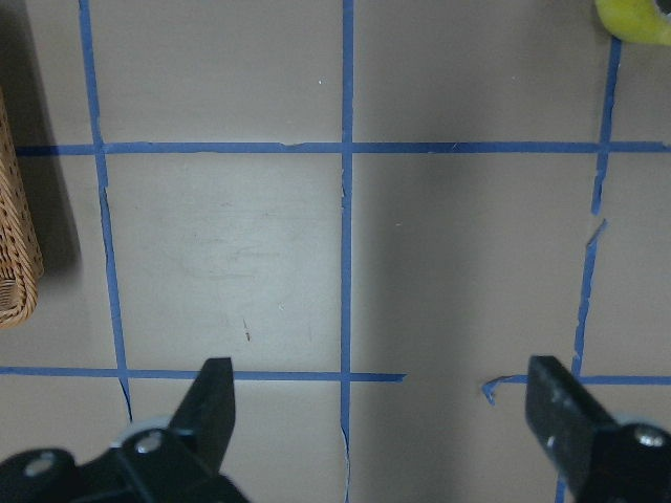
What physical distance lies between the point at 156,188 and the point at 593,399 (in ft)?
1.480

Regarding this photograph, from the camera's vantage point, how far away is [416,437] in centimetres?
53.5

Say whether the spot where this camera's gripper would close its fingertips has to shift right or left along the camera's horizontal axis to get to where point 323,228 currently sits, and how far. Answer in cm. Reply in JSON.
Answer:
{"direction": "left", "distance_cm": 3.2}

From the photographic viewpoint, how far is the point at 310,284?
19.70 inches

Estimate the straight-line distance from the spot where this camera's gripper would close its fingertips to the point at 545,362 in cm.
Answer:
5.1

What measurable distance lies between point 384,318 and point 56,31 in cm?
41.6

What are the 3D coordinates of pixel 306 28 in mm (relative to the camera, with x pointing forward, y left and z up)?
(446, 34, 201)

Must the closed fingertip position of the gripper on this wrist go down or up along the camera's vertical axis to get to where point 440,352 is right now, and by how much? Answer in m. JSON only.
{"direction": "down", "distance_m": 0.069}

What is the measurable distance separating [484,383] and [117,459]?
476mm

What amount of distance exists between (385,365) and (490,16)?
1.153ft

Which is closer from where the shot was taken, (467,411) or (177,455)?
(177,455)

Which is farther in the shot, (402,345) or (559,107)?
(402,345)

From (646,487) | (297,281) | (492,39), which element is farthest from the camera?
(297,281)

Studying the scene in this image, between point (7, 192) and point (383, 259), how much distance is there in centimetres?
34.7

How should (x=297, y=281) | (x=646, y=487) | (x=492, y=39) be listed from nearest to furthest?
(x=646, y=487) < (x=492, y=39) < (x=297, y=281)

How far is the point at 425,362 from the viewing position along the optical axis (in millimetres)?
515

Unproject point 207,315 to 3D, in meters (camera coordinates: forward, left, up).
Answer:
(0.512, 0.143, -0.069)

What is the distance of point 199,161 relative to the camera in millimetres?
476

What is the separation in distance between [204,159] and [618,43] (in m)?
0.396

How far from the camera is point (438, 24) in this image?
44.1 centimetres

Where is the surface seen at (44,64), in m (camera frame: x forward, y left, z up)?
(0.460, 0.283, 0.175)

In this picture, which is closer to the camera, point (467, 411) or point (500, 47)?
point (500, 47)

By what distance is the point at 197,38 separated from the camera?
45.1 centimetres

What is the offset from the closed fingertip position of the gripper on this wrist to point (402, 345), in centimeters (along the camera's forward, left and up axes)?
(35.2, -4.9, -6.1)

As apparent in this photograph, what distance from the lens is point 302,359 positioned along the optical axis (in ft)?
1.703

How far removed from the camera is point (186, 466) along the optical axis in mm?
91

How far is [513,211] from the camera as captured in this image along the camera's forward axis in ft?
1.563
